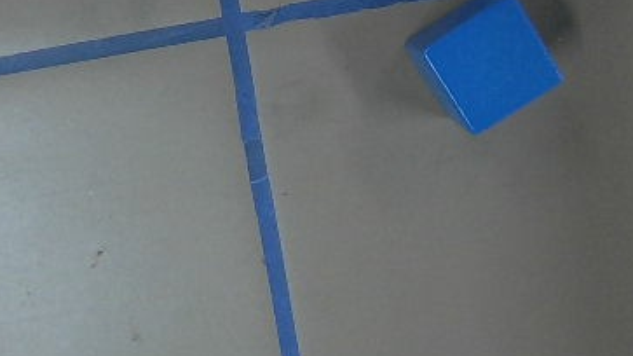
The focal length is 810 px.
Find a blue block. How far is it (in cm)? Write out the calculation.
Position in the image: (482, 58)
Edge pixels: (435, 91), (534, 30)
Size in pixels = √((534 - 435)² + (91 - 30)²) = 116 px
Actual size ≈ 5.3 cm
Depth = focal length · actual size / size in pixels = 810 · 5.3 / 116 = 37.0 cm
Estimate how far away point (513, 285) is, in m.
0.447
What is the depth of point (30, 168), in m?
0.437
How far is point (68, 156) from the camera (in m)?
0.435
